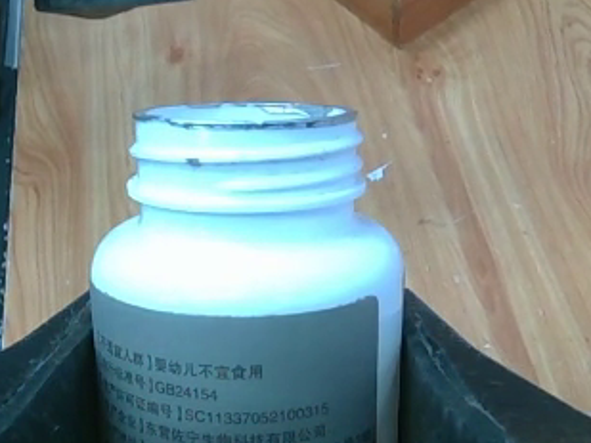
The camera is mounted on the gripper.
Q1. Which is farther from the spot the photo was taken from, pixel (x=586, y=380) or pixel (x=431, y=20)?
A1. Pixel (x=431, y=20).

Q2. How far away from the viewer does pixel (x=547, y=321) sit (metres)?
A2. 0.374 m.

Q3. Depth of pixel (x=83, y=340) from the viewer (metres)?
A3. 0.115 m.

Q4. Report the depth value at pixel (x=266, y=188). Report lengths in metres.
A4. 0.100 m.

Q5. Checking: how far is pixel (x=106, y=400) from my camera right now (metres)?
A5. 0.113 m.

Q6. Is pixel (x=349, y=386) more than 0.074 m from where the picture was taken?
A6. Yes.

